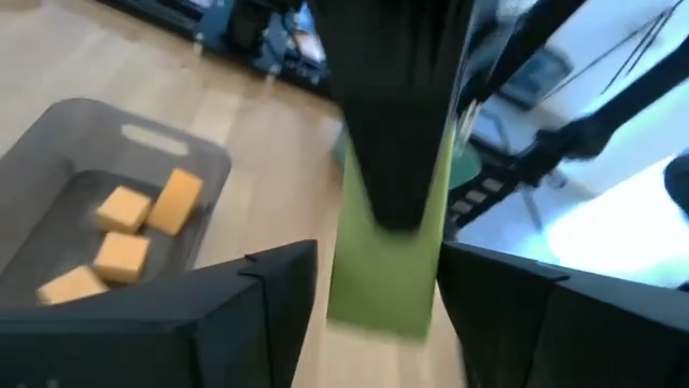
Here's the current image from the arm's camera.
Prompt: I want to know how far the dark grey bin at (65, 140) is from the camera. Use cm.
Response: 29.5

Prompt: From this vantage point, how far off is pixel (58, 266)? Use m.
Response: 0.285

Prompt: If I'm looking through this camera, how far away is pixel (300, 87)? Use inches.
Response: 23.2

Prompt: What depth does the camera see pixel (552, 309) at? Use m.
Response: 0.064

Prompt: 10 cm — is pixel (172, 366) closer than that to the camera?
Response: Yes.

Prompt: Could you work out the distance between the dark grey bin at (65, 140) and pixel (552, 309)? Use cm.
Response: 37.0

